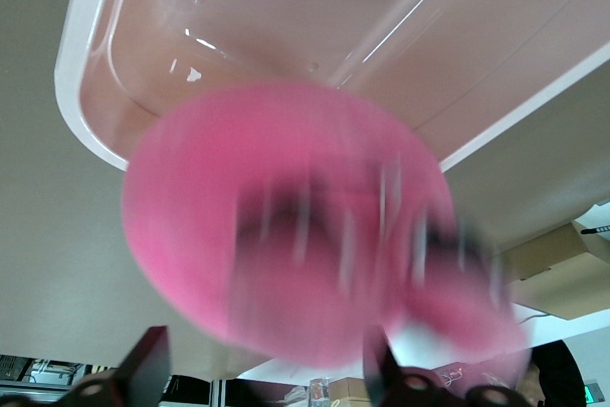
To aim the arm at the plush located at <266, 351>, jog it 1 mm right and 4 mm down.
